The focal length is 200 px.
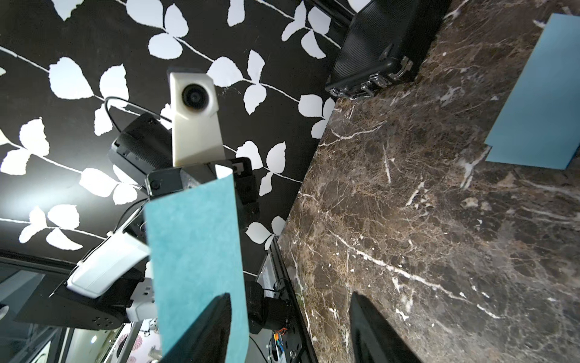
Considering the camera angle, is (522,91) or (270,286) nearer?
(522,91)

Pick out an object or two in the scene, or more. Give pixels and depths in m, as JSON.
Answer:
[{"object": "black case", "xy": [376, 47], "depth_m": 0.409}]

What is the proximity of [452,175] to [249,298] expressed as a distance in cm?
43.4

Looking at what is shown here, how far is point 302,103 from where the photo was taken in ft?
2.270

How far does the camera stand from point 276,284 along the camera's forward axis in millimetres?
596

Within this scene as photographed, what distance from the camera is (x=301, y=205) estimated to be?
0.648 meters

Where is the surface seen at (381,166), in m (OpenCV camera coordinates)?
(0.176, -0.035, 0.377)

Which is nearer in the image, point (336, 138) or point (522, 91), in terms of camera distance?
point (522, 91)

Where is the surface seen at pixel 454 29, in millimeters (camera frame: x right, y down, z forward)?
(270, -236, 326)

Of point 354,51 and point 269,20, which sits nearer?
point 354,51

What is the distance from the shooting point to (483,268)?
203mm

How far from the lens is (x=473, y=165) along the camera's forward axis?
0.787ft

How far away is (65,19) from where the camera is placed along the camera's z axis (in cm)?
51.0

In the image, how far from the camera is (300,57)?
2.150ft

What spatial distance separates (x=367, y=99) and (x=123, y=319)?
66.1 cm

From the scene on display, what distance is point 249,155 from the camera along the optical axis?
69.3 centimetres

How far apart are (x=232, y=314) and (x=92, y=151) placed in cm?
72.7

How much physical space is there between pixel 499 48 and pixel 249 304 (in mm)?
571
